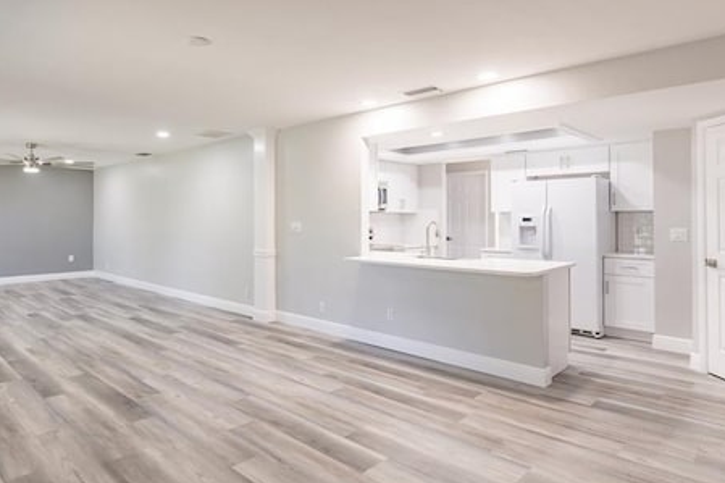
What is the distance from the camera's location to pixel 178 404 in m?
3.45

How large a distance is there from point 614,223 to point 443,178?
2.81m

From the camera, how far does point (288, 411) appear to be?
3397 millimetres

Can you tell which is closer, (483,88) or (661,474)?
(661,474)

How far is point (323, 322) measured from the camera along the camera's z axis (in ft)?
18.8

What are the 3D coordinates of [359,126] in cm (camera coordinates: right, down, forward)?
(-5, -126, 523)

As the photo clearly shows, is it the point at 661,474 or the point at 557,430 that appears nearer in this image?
the point at 661,474

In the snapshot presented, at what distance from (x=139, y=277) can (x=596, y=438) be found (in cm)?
802

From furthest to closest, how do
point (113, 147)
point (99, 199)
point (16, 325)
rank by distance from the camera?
point (99, 199) > point (113, 147) > point (16, 325)

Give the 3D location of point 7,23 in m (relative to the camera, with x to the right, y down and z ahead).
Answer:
(-2.15, -1.32, 2.63)

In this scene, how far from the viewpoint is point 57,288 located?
8.48 meters

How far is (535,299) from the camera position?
420cm

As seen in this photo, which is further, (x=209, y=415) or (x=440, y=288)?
(x=440, y=288)

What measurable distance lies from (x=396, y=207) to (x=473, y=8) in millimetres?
5279

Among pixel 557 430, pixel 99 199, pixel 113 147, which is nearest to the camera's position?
pixel 557 430

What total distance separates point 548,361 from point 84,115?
5286 millimetres

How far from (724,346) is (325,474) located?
12.3 feet

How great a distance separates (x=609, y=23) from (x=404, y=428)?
110 inches

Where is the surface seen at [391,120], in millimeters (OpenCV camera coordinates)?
(279, -1249, 4944)

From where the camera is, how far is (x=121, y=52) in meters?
3.19

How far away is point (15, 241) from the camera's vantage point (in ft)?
29.6

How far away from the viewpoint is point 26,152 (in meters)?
7.46

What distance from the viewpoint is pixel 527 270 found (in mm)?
4206
